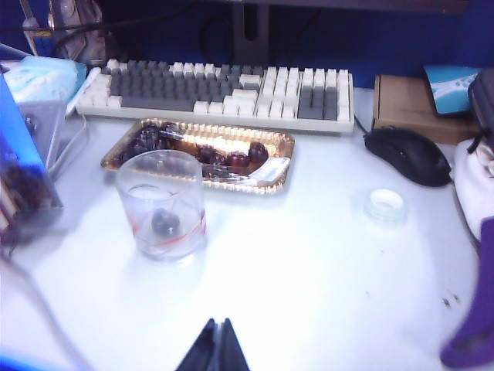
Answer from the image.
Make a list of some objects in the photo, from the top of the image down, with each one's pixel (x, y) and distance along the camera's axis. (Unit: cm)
blue tissue pack: [35, 78], 58.9 cm
blue tissue pack: [449, 85], 53.0 cm
white gray keyboard: [276, 98], 55.4 cm
brown cardboard box: [400, 102], 57.0 cm
dark red grape: [168, 127], 51.5 cm
dark red grape: [148, 136], 48.7 cm
gold plastic tray: [225, 138], 51.7 cm
dark red grape: [163, 144], 48.4 cm
dark red grape: [137, 148], 47.0 cm
dark red grape: [258, 153], 46.4 cm
dark red grape: [204, 154], 46.8 cm
dark red grape: [126, 155], 45.8 cm
black computer mouse: [418, 158], 44.9 cm
dark red grape: [237, 158], 45.4 cm
dark red grape: [217, 158], 46.0 cm
clear glass cup: [160, 192], 38.0 cm
white tape roll: [384, 205], 40.4 cm
dark red grape: [164, 222], 32.1 cm

